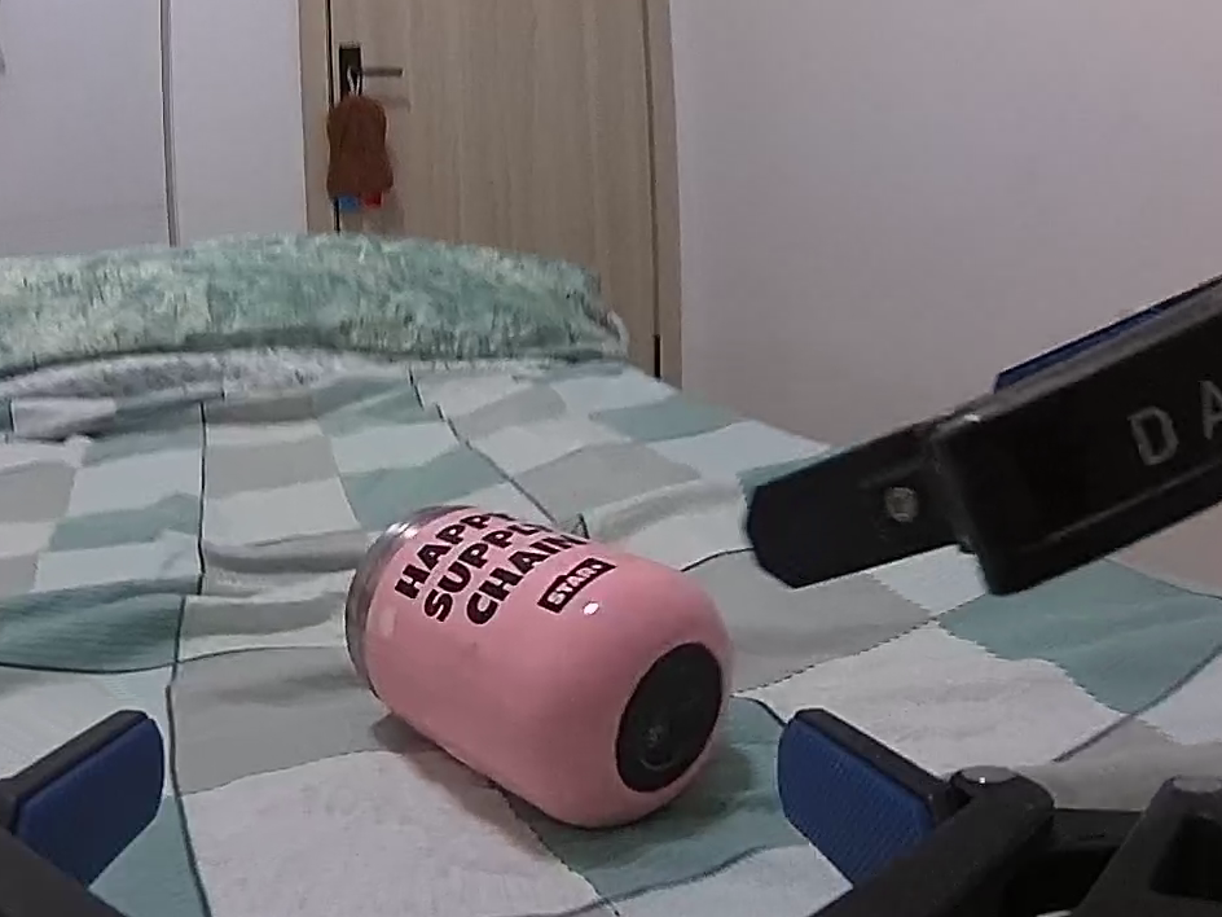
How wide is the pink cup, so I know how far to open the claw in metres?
I'd estimate 0.076 meters.
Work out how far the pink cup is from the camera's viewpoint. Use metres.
It's roughly 0.250 meters from the lens.
